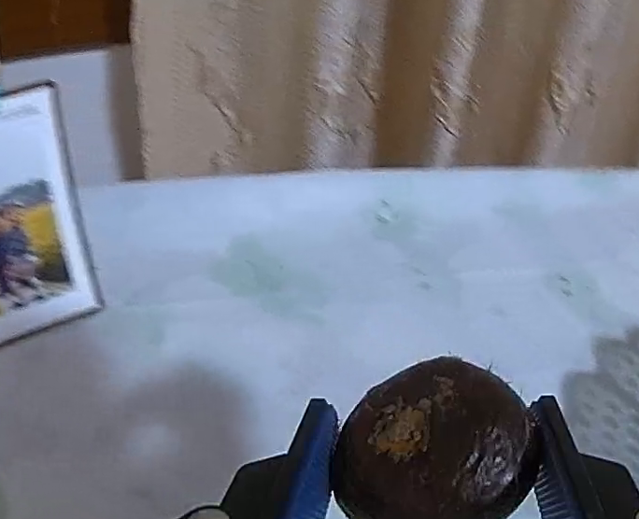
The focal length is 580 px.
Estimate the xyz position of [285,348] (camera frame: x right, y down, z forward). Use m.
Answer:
(-0.020, 0.051, 0.332)

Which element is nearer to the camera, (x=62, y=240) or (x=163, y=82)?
(x=62, y=240)

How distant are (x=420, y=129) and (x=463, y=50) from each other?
0.113 m

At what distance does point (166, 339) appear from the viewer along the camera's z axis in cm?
33.4

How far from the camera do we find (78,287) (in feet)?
1.113

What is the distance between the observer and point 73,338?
1.082 feet

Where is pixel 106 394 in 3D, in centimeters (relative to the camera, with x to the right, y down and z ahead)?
(-12.0, 7.3, 29.8)

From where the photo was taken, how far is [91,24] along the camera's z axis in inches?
23.80

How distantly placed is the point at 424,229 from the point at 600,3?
38.1 centimetres

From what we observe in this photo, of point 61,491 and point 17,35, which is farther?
point 17,35

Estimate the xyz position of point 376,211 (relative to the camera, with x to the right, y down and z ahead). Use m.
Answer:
(0.043, -0.037, 0.441)

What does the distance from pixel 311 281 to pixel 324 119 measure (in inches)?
10.53

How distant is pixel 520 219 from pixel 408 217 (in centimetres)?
9.5

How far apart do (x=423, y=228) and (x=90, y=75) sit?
1.551 ft

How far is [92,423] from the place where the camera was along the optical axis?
283 mm

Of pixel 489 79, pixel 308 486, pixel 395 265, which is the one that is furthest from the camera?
pixel 489 79

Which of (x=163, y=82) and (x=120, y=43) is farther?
(x=120, y=43)

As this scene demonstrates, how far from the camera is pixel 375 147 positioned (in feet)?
2.493

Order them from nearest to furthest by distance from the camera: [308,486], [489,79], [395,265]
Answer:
[308,486]
[395,265]
[489,79]

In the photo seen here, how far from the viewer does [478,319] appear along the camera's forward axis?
35.6 centimetres

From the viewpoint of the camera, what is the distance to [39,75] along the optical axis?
62.8cm

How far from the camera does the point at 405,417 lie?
10.6cm

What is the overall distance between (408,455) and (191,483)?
0.626 feet
